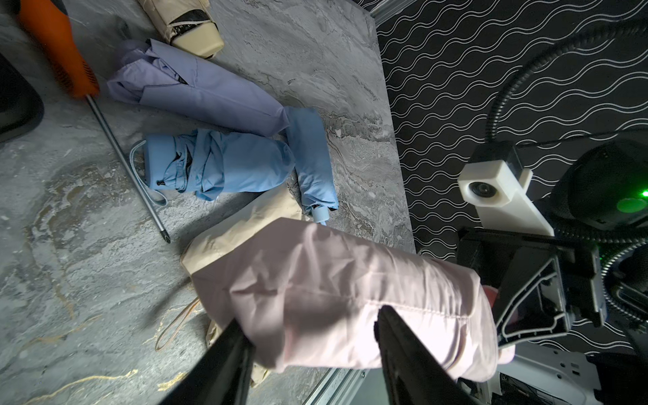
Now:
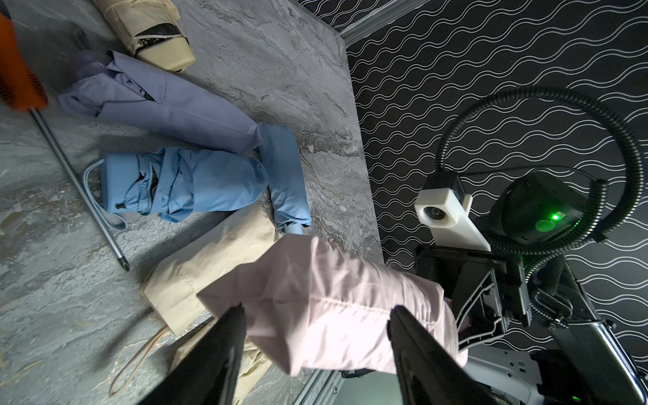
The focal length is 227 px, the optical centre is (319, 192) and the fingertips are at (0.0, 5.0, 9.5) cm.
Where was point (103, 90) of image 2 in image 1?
[142, 75]
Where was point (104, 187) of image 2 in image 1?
[147, 166]
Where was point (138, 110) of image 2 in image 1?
[173, 94]
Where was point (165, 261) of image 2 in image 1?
[201, 235]
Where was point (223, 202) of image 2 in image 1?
[252, 183]
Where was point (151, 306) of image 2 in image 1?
[189, 276]
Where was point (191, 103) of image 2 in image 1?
[220, 86]
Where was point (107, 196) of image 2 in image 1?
[149, 174]
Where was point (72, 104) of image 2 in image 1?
[118, 89]
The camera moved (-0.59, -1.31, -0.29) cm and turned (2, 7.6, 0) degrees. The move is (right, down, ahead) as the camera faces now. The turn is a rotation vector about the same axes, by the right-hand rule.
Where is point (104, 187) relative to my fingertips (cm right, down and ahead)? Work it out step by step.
In image 1: (147, 166)
Lens distortion: small, but non-square pixels can throw off triangulation
Depth ≈ 20.3 cm
Right of the camera = (x − centre x) × depth ÷ focal length = (104 − 319) × 20.3 ÷ 227 = -19.2 cm
Down from the camera = (y − centre y) × depth ÷ focal length = (187 − 192) × 20.3 ÷ 227 = -0.4 cm
Offset = (right, down, depth) − fingertips = (-19.2, -0.4, 20.3) − (0.0, 5.0, 9.5) = (-19.2, -5.4, 10.8) cm
Would the fingertips close on that exact spot? no
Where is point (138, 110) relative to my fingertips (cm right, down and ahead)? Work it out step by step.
In image 1: (173, 94)
Lens distortion: small
Without the rotation = (173, 94) rotated by (-2, -7.6, 0) degrees = (129, 94)
Shift in y = 94 − 110 = -16 px
Pixels from centre = 94 − 192 = -98 px
Depth = (focal length × move down − pixels from centre × move ahead) ÷ shift = (227 × (-1.31) − (-98) × (-0.29)) ÷ (-16) = (-297.37 − 28.42) ÷ (-16) = -325.79 ÷ (-16) = 20.4 cm
Right of the camera ≈ -16.3 cm
Down from the camera ≈ -6.8 cm
Offset = (right, down, depth) − fingertips = (-16.3, -6.8, 20.4) − (0.0, 5.0, 9.5) = (-16.3, -11.8, 10.9) cm
Would the fingertips close on that exact spot? no
